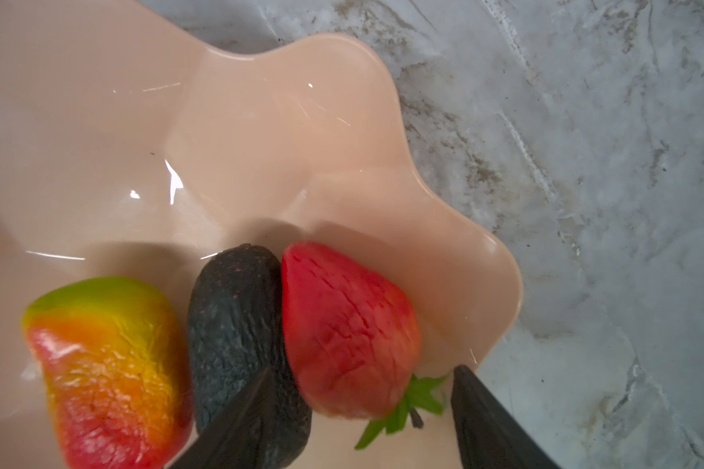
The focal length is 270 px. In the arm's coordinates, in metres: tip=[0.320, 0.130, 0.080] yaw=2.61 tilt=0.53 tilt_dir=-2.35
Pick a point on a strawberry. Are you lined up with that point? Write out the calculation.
Strawberry: at (349, 320)
Spot straight below the gripper: (360, 379)
Error right in the image ≈ -0.004 m
Error up in the image ≈ 0.019 m
Image right, in the arm's axes = (cos(yaw), sin(yaw)) = (cos(2.61), sin(2.61)) = (-0.862, 0.507)
Image up, in the arm's axes = (-sin(yaw), cos(yaw)) = (-0.507, -0.862)
Move = error right · image right + error up · image up = -0.004 · (-0.862, 0.507) + 0.019 · (-0.507, -0.862) = (-0.006, -0.018) m
Goal = tip + move = (0.320, 0.130) + (-0.006, -0.018) = (0.314, 0.112) m
Distance to move = √((-0.006)² + (-0.018)²) = 0.019 m
Lined up (within 0.02 m)? 0.019 < 0.02, so yes
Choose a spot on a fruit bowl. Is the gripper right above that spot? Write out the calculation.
Fruit bowl: at (169, 149)
Spot straight below the gripper: (360, 379)
Error right in the image ≈ -0.082 m
Error up in the image ≈ 0.085 m
Image right, in the arm's axes = (cos(yaw), sin(yaw)) = (cos(2.61), sin(2.61)) = (-0.862, 0.507)
Image up, in the arm's axes = (-sin(yaw), cos(yaw)) = (-0.507, -0.862)
Move = error right · image right + error up · image up = -0.082 · (-0.862, 0.507) + 0.085 · (-0.507, -0.862) = (0.028, -0.115) m
Goal = tip + move = (0.320, 0.130) + (0.028, -0.115) = (0.348, 0.015) m
Distance to move = √(0.028² + (-0.115)²) = 0.118 m
Lined up (within 0.02 m)? 0.118 ≥ 0.02, so no
